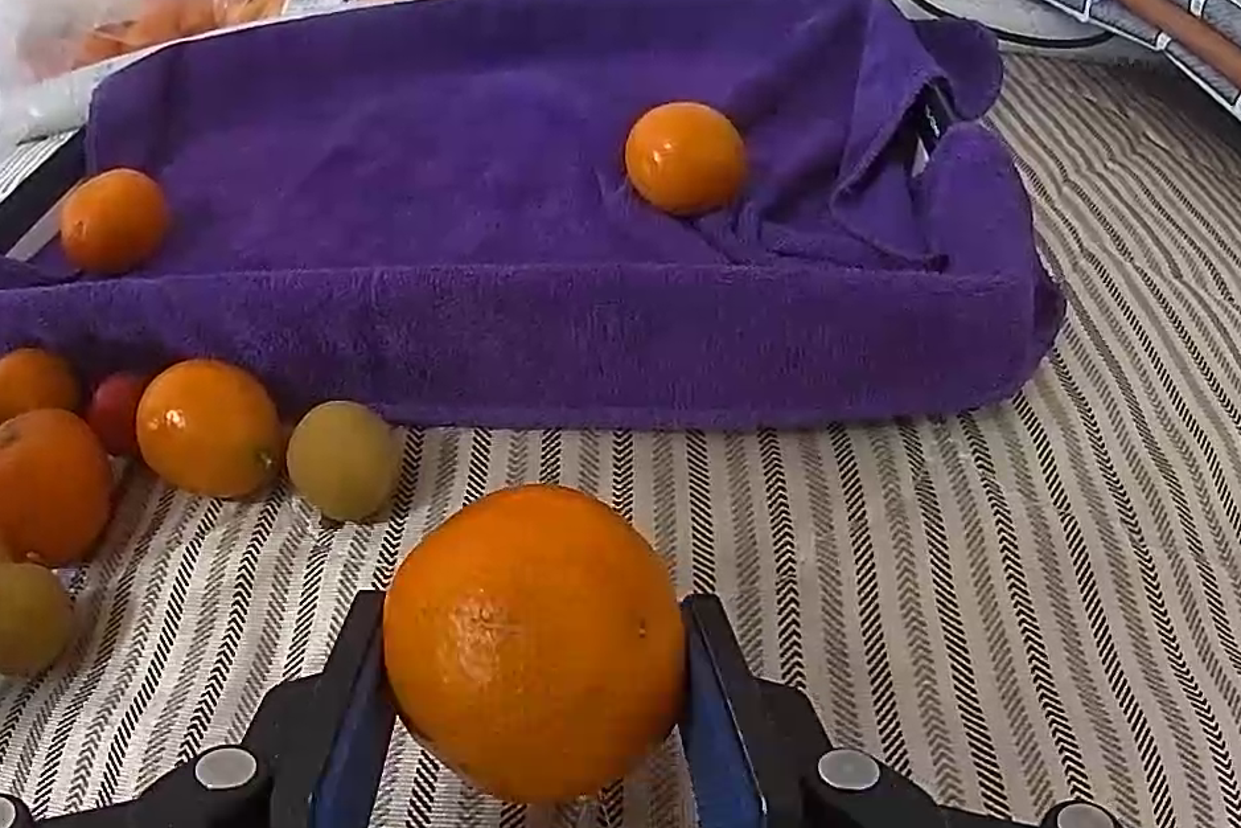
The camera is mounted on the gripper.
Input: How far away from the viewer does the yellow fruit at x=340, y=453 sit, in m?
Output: 0.164 m.
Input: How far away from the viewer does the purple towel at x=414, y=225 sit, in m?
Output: 0.244 m.
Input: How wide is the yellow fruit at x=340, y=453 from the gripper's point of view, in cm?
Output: About 2.4 cm across.
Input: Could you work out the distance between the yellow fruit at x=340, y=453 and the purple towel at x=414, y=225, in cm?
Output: About 10.3 cm, straight-line.
